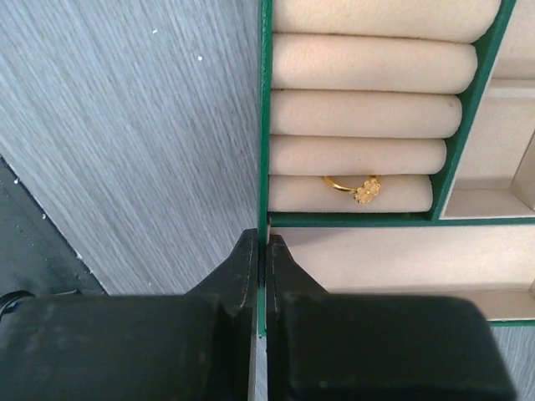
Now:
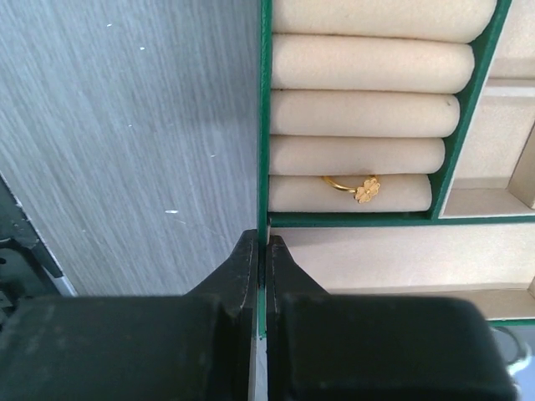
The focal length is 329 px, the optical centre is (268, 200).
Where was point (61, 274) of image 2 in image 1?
hidden
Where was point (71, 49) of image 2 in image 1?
[111, 72]
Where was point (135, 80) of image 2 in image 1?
[194, 103]
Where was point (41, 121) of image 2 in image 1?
[88, 165]
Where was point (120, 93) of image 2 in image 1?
[176, 122]
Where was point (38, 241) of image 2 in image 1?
[103, 293]
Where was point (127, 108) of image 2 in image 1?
[186, 141]
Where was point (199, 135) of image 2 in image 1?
hidden
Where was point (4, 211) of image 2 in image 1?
[66, 264]
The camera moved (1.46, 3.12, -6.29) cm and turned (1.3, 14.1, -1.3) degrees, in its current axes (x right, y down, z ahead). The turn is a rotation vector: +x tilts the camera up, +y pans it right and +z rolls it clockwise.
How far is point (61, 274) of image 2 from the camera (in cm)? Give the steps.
In image 1: hidden, so can't triangulate
Depth by eye ~ 25.7 cm
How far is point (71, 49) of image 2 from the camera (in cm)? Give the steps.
In image 1: (111, 72)
Lens distortion: small
Without the rotation = (111, 72) rotated by (-1.3, -14.1, 1.3) degrees = (2, 55)
Parallax in x = 2 - 71 = -69 px
Pixels from centre = 2 - 268 = -266 px
Depth = (focal length * move right - pixels from centre * move ahead) / parallax = (329 * 1.46 - (-266) * (-6.29)) / (-69) = (480.34 - 1673.14) / (-69) = -1192.8 / (-69) = 17.3 cm
